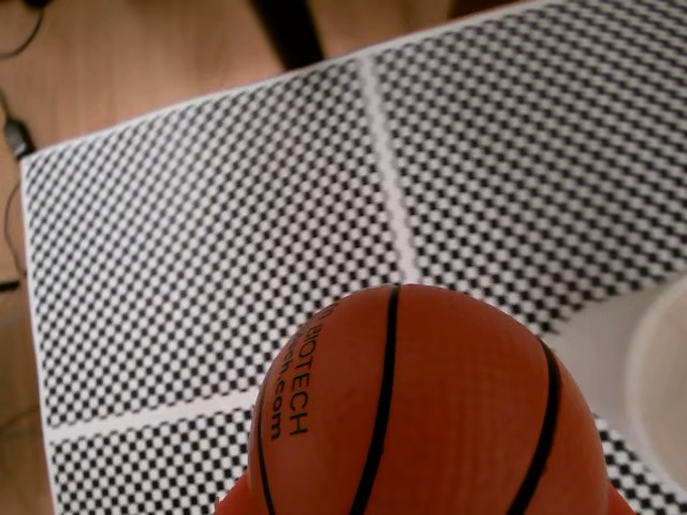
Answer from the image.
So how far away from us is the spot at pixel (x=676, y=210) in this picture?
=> I'd say 21.8 cm.
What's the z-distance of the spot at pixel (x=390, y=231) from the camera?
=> Around 24.4 cm.
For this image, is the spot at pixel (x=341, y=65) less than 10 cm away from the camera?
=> No
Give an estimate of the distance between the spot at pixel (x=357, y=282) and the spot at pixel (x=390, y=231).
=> approx 4.0 cm
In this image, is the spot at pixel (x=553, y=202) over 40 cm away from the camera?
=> No
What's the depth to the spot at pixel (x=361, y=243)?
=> Close to 24.6 cm.
